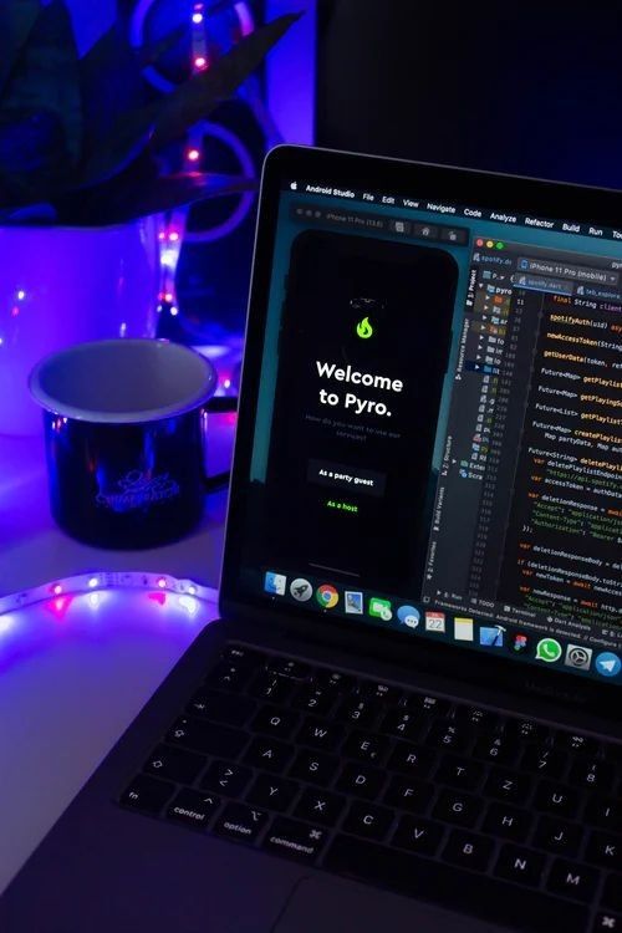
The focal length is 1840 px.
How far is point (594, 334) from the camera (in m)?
0.69
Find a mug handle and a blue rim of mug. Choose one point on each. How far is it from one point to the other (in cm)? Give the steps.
Mug handle: at (219, 409), depth: about 88.1 cm
Blue rim of mug: at (131, 414), depth: about 78.2 cm
Gap in the image plane: about 3.3 cm
Depth gap = 88.1 - 78.2 = 9.9 cm
Distance = sqrt(gap in the image plane^2 + depth gap^2) = sqrt(3.3^2 + 9.9^2) = 10.4 cm
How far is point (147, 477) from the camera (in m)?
0.80
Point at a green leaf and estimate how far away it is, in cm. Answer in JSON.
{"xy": [178, 106], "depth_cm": 81.8}
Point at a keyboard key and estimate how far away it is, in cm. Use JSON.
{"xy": [207, 738], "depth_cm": 68.7}
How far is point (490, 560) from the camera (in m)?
0.72
